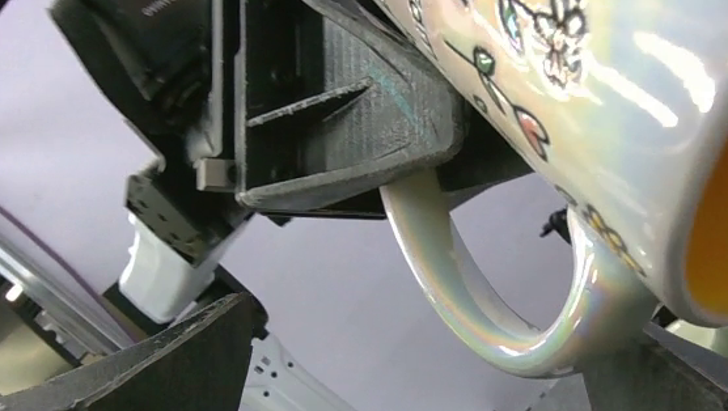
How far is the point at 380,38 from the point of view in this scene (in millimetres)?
134

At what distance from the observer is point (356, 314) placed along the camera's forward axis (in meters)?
0.837

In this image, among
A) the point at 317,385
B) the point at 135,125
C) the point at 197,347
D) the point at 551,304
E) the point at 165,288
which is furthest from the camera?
the point at 551,304

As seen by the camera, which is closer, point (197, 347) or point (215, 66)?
point (197, 347)

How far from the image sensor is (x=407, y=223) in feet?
0.439

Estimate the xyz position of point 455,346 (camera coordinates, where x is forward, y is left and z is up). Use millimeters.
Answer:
(828, -137, -211)

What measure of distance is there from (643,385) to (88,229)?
2.942ft

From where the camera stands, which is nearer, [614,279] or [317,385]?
[614,279]

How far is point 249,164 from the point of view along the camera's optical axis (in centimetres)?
16.8

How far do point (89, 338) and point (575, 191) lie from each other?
91.1cm

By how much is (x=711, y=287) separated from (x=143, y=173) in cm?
29.6

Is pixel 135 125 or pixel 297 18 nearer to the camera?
pixel 297 18

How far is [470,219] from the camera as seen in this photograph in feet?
2.668

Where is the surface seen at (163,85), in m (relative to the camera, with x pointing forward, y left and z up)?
(0.254, 0.085, 0.051)

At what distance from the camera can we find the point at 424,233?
13.2 cm

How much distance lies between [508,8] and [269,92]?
0.120 metres

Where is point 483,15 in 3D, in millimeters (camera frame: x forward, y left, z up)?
(68, -14, 23)

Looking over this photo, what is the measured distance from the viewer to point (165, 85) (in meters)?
0.255

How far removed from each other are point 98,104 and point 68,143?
73 millimetres

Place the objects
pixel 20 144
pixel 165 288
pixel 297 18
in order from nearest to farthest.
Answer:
pixel 297 18 < pixel 165 288 < pixel 20 144

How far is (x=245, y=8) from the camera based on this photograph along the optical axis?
0.576 ft

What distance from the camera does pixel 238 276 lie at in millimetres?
845

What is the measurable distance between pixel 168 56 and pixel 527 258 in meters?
0.660
